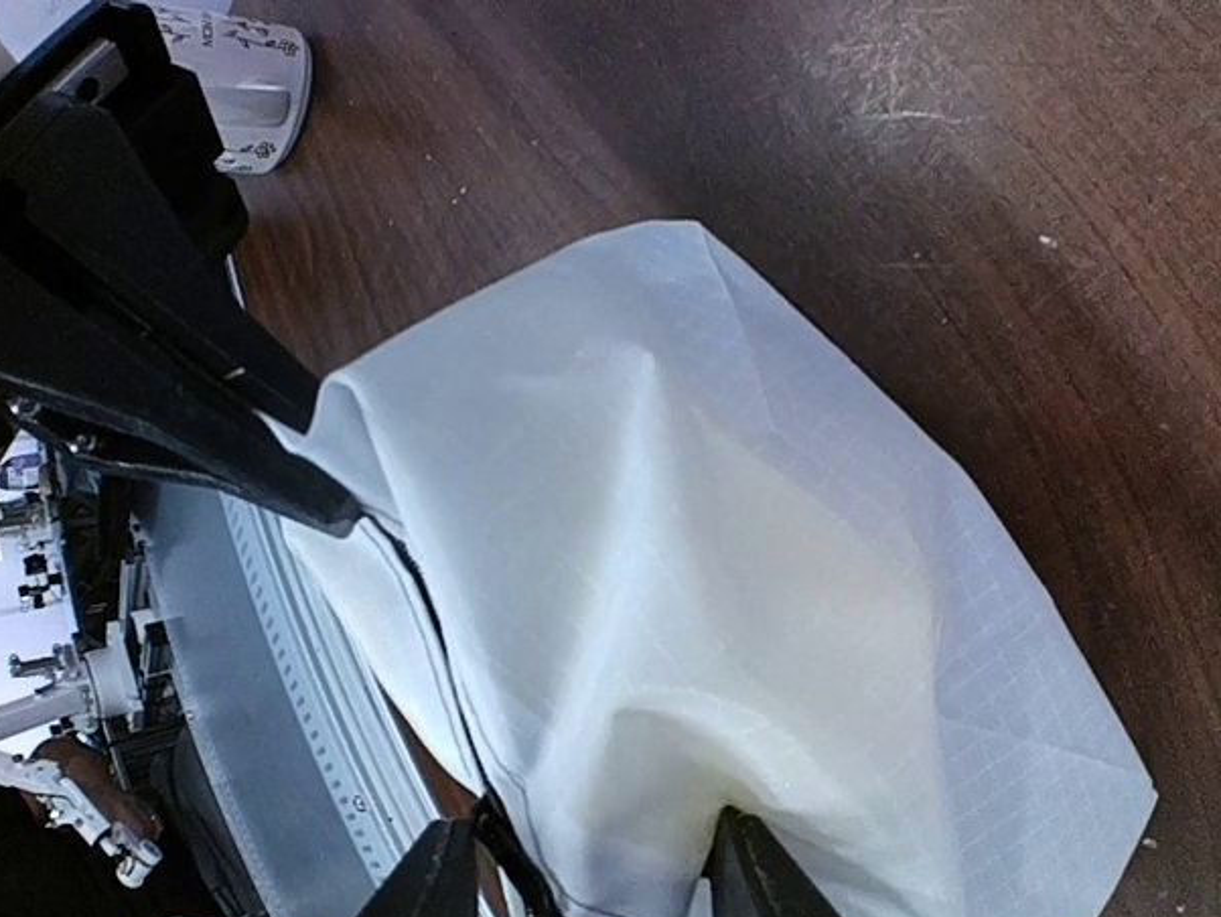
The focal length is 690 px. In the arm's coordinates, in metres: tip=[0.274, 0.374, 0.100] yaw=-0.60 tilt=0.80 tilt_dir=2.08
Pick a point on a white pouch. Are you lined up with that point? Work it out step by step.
White pouch: at (719, 587)
Where the gripper would land if lowered vertically: (593, 850)
Error right in the picture ≈ 0.013 m
Error up in the picture ≈ 0.041 m
Picture right, in the arm's axes = (cos(yaw), sin(yaw)) = (cos(-0.60), sin(-0.60)) = (0.825, -0.565)
Picture up, in the arm's axes = (-sin(yaw), cos(yaw)) = (0.565, 0.825)
Move = error right × picture right + error up × picture up = 0.013 × (0.825, -0.565) + 0.041 × (0.565, 0.825) = (0.034, 0.026) m
Target = tip + move = (0.274, 0.374) + (0.034, 0.026) = (0.308, 0.400) m
Length of the move = √(0.034² + 0.026²) = 0.043 m
Lined up (within 0.02 m)? 0.043 ≥ 0.02, so no
